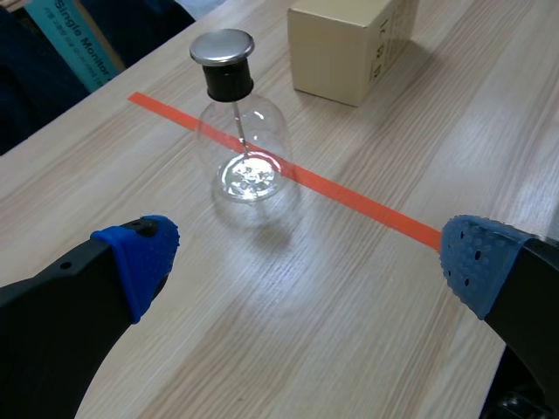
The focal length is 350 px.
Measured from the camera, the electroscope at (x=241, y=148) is 314 millimetres away.
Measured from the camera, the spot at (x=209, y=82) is 274 millimetres away.
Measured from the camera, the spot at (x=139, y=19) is 585 millimetres away.
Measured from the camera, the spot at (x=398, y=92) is 435 millimetres away.
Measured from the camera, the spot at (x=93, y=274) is 78 millimetres away.
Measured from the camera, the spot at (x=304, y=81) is 445 millimetres away.
